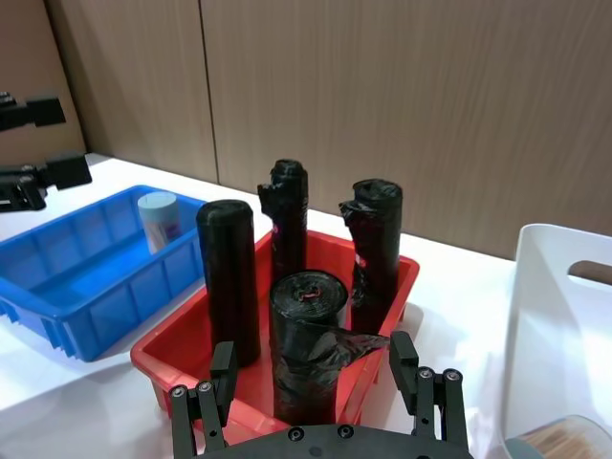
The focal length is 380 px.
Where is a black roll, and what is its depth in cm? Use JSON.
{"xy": [224, 220], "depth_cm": 28.6}
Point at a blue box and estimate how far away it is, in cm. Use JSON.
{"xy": [81, 279], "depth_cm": 47.4}
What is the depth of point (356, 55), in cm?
51.1
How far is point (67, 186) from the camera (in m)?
0.202
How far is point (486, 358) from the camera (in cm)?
38.0
